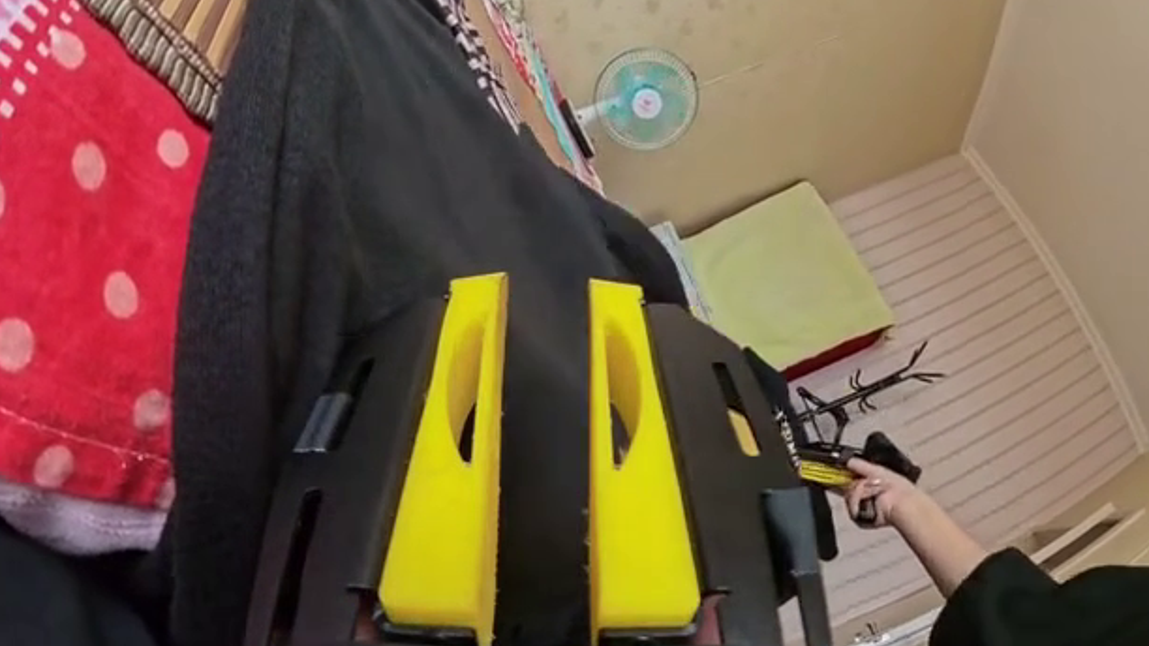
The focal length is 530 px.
Could you tell me whether the fan located at 643,98 would fit into a gap 0.6 ft wide? (yes/no)
No
Looking at this photo, what's the depth of the fan located at 643,98? Round it. Answer in a sentence.
The distance from the camera to the fan located at 643,98 is 7 ft.
